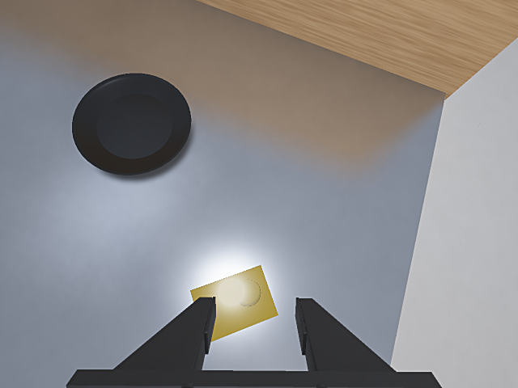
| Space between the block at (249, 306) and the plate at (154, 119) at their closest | 19.7 cm |
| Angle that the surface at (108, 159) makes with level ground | 21 deg |
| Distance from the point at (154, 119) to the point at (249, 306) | 35.0 cm |
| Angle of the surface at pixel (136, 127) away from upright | 90 deg |
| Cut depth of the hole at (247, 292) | 0.5 cm |
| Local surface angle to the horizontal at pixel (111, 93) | 20 deg |
